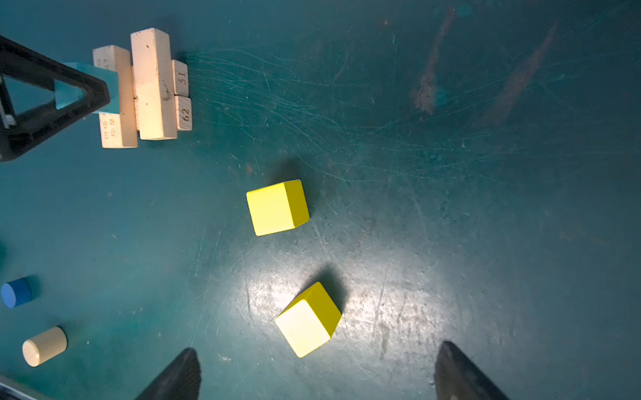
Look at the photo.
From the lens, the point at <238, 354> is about 0.255 m away.
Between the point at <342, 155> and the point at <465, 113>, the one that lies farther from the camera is the point at <342, 155>.
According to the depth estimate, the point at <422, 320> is 0.199 m from the camera.
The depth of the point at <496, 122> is 0.171 m.
